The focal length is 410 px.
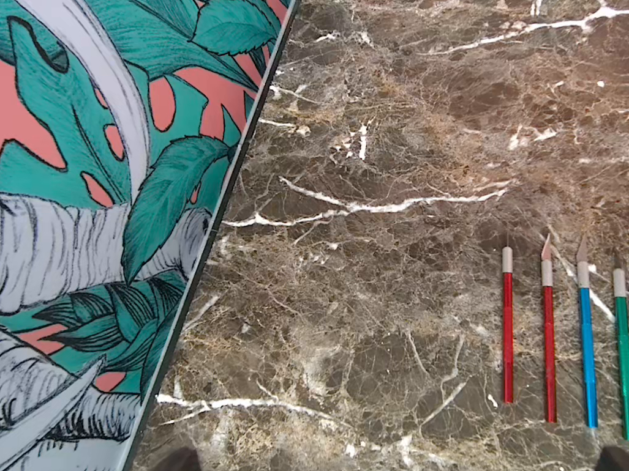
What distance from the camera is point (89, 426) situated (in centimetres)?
41.0

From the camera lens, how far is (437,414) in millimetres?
302

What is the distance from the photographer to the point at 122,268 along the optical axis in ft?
1.378

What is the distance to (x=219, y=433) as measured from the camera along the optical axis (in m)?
0.366

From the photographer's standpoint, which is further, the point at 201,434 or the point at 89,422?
the point at 89,422

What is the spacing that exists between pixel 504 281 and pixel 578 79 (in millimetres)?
208

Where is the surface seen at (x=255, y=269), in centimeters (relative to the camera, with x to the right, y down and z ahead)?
(-5.1, 3.0, 41.4)

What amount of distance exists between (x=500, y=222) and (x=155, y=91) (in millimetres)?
342

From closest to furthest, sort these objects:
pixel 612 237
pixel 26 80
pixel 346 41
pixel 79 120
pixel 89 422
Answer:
pixel 612 237 → pixel 26 80 → pixel 79 120 → pixel 89 422 → pixel 346 41

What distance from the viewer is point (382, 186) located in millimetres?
395

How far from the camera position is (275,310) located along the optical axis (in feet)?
1.278

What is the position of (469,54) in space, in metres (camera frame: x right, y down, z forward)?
(0.166, -0.181, 0.415)

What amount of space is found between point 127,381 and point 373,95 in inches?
14.33

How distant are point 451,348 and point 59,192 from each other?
12.84 inches

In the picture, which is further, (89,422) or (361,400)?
(89,422)

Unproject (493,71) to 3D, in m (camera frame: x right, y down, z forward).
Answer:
(0.185, -0.158, 0.396)

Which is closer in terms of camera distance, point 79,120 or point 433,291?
point 433,291

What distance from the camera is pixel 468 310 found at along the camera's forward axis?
0.321m

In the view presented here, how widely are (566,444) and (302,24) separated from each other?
1.639ft

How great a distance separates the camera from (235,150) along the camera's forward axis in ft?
1.785

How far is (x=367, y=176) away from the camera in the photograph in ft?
1.334

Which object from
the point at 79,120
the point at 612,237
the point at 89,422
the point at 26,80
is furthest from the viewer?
the point at 89,422

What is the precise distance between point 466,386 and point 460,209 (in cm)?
14.3
